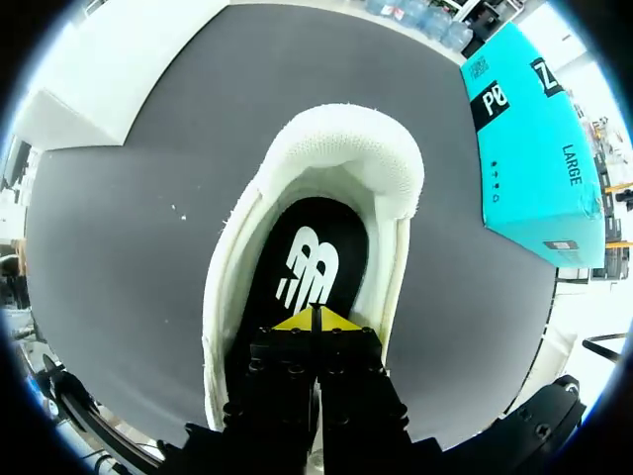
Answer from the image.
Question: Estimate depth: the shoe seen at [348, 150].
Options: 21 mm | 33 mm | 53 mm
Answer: 53 mm

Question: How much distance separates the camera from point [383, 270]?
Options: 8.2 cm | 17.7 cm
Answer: 8.2 cm

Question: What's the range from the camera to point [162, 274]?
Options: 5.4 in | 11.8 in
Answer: 5.4 in

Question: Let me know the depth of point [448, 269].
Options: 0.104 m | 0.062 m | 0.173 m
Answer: 0.173 m

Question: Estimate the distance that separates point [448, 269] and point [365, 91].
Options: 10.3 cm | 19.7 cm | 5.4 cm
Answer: 19.7 cm

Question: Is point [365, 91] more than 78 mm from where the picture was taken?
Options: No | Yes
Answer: Yes

